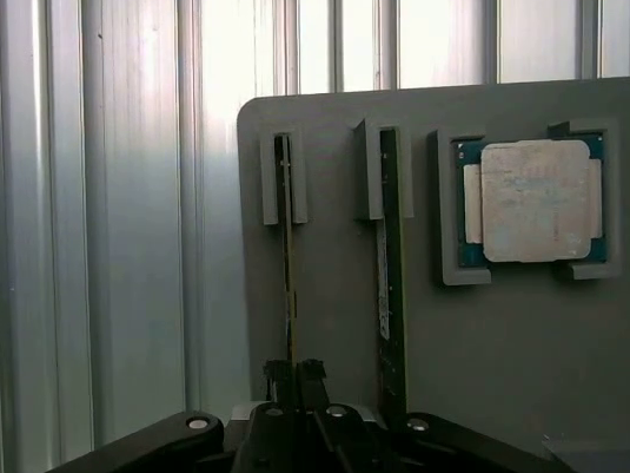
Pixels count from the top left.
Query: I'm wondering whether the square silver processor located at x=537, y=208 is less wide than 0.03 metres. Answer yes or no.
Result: No.
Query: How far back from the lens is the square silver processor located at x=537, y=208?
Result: That's 6.4 inches.
